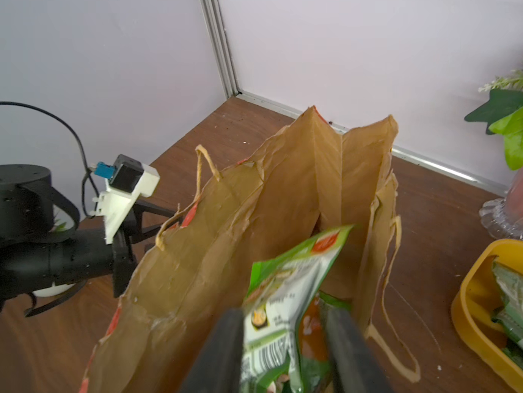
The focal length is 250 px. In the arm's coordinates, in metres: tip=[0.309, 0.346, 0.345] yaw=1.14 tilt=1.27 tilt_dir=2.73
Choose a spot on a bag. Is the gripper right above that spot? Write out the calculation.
Bag: pixel (213, 256)
Where the gripper would land: below the image
Offset right in the image ≈ -0.072 m
Offset up in the image ≈ 0.095 m
Image right, in the arm's axes = (cos(yaw), sin(yaw)) = (cos(1.14), sin(1.14)) = (0.418, 0.909)
Image up, in the arm's axes = (-sin(yaw), cos(yaw)) = (-0.909, 0.418)
Move = offset right × image right + offset up × image up = -0.072 × (0.418, 0.909) + 0.095 × (-0.909, 0.418) = (-0.116, -0.026) m
New position = tip + move = (0.309, 0.346) + (-0.116, -0.026) = (0.193, 0.320) m
Distance to move = √((-0.116)² + (-0.026)²) = 0.119 m
Lined up (within 0.02 m)? 0.119 ≥ 0.02, so no
